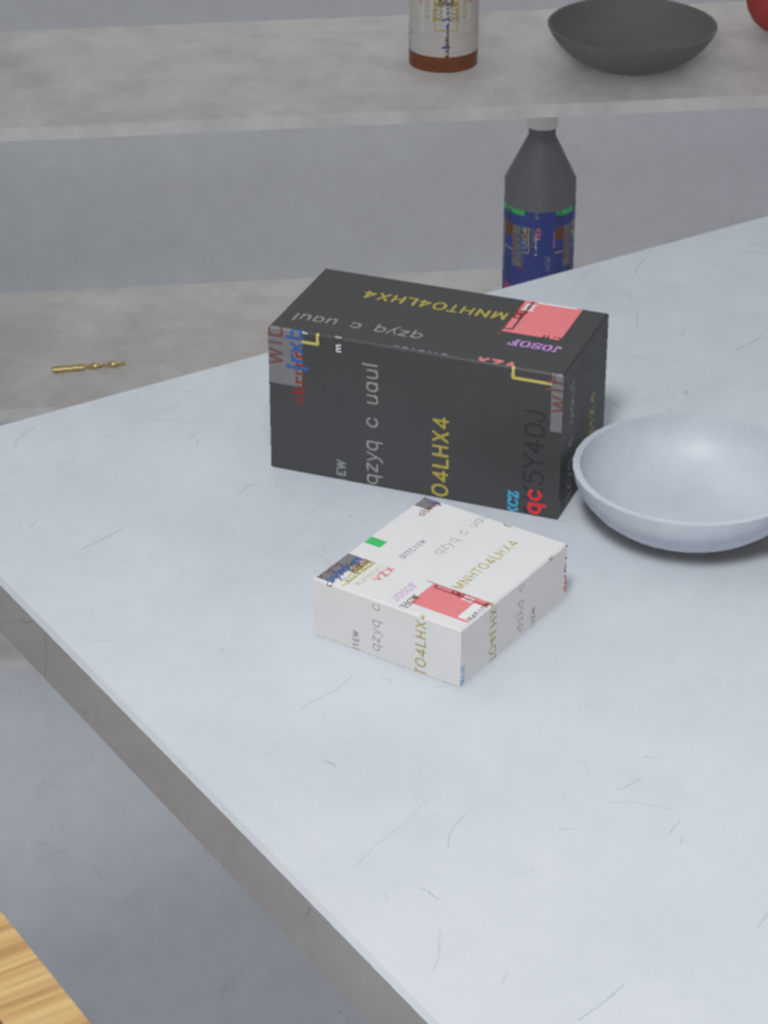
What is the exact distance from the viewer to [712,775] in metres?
0.968

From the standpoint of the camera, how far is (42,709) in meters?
2.424

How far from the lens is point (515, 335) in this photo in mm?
1135

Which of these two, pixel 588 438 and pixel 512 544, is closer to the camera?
pixel 512 544

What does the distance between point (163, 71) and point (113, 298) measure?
0.974 ft

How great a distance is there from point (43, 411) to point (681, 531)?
4.419ft

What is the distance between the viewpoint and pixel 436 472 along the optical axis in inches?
45.16

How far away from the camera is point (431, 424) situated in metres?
1.136

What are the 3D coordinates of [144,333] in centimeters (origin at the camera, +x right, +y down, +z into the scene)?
(-23.2, -17.3, 248.2)

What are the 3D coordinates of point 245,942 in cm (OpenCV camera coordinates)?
(-11.5, 35.8, 212.4)

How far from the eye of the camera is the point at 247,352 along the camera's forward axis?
8.026 feet

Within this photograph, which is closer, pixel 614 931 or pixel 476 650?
pixel 614 931

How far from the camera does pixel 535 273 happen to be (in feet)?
8.010

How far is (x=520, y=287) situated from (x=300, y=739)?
0.431 meters

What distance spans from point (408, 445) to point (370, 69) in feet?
4.104

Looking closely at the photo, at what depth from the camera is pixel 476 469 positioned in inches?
44.82

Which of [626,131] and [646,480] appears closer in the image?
[646,480]
